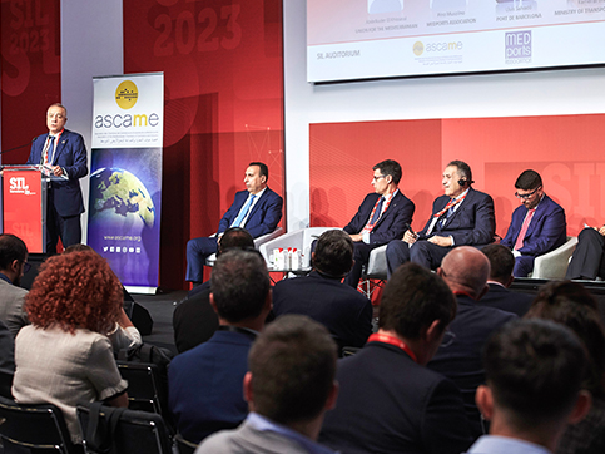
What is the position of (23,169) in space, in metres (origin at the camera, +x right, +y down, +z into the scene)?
(-2.71, -0.55, 6.57)

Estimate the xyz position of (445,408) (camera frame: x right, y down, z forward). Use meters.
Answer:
(0.33, 0.41, 1.54)

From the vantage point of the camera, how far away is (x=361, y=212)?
653 centimetres

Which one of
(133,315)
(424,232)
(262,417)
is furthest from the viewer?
(424,232)

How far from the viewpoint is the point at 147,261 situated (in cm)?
733

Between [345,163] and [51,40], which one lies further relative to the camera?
[51,40]

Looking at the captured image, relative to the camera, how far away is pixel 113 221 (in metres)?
7.48

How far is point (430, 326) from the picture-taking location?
1.73 meters

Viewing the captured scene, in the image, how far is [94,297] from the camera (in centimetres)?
228

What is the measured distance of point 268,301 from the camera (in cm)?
211

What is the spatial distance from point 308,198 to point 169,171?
1795 millimetres

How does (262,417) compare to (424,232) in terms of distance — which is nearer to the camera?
(262,417)

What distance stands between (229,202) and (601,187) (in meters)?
3.82

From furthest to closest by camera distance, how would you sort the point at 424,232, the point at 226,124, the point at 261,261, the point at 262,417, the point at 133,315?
the point at 226,124 > the point at 424,232 > the point at 133,315 > the point at 261,261 > the point at 262,417

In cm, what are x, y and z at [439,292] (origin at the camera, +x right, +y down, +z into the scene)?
(35, 17, 175)

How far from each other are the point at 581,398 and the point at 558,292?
88cm

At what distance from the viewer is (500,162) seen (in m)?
6.39

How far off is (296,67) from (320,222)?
5.47ft

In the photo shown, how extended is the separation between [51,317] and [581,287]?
5.41 feet

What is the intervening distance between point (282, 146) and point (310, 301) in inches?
180

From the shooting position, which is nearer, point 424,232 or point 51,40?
point 424,232

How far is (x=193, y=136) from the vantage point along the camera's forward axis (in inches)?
304

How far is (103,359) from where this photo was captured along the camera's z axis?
2.20 meters
